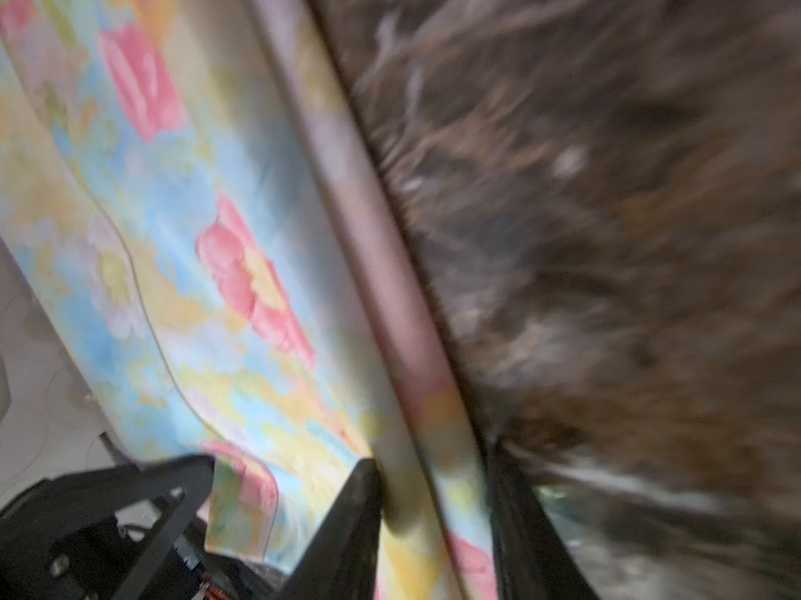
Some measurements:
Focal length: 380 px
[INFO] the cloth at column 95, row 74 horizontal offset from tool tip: 95 mm to the left
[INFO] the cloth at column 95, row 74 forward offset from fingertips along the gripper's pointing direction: 52 mm
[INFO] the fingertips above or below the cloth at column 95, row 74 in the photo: below
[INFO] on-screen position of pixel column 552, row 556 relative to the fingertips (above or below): below
